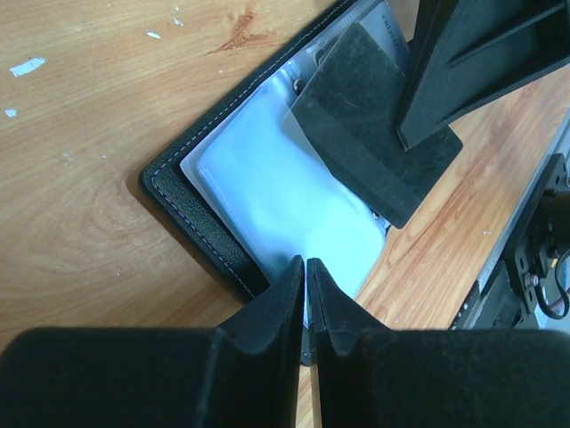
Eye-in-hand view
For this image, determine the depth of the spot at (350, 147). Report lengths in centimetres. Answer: 16.8cm.
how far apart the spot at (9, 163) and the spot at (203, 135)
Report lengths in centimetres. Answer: About 5.4cm apart.
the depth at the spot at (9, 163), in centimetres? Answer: Roughly 10.0cm from the viewpoint.
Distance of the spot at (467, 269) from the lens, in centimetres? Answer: 26.4cm or so.
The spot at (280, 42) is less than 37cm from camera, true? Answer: Yes.
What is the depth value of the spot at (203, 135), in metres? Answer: Roughly 0.130m from the viewpoint.
